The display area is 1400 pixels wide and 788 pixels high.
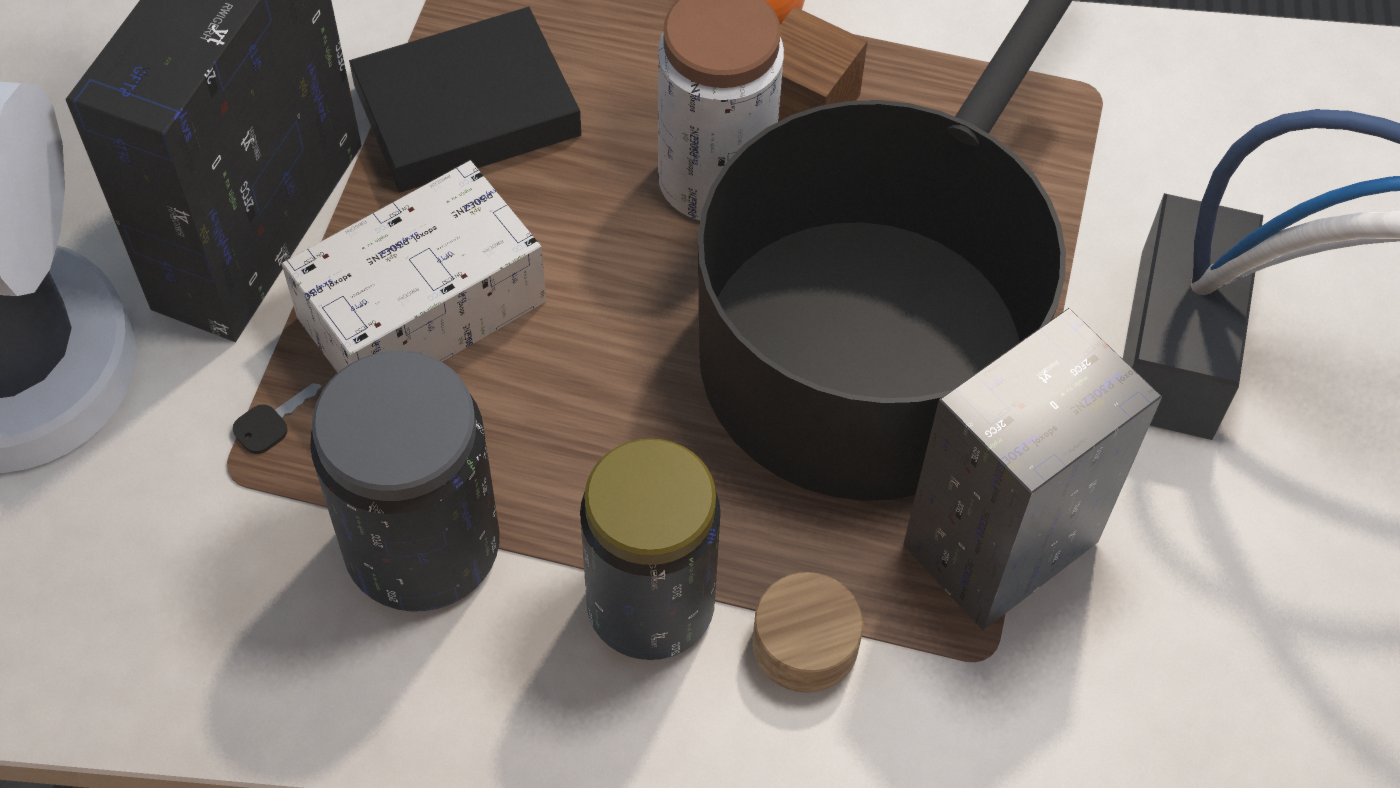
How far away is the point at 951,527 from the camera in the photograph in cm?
103.2

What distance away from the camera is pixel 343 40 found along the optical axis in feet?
4.203

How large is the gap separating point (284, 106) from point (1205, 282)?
1.736 feet

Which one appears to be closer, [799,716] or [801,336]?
[799,716]

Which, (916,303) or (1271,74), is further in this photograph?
(1271,74)

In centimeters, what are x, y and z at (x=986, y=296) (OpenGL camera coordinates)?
(17.3, 5.9, -118.2)

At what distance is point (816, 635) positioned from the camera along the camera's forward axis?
1.039 metres

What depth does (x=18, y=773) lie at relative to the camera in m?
1.038

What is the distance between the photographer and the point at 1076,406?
3.148ft

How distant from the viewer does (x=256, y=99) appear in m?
1.075

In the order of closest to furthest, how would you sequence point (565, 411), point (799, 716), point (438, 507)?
1. point (438, 507)
2. point (799, 716)
3. point (565, 411)

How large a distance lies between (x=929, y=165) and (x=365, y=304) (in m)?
0.337

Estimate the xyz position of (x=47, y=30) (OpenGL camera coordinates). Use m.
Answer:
(-0.426, 0.237, -1.280)

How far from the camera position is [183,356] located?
45.51 inches

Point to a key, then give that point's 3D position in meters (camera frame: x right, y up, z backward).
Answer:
[269,422], at (-0.248, -0.016, -1.128)

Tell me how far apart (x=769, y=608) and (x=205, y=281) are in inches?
14.53

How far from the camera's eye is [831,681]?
1.048 meters

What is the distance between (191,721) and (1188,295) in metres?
0.599

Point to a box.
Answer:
(217, 145)
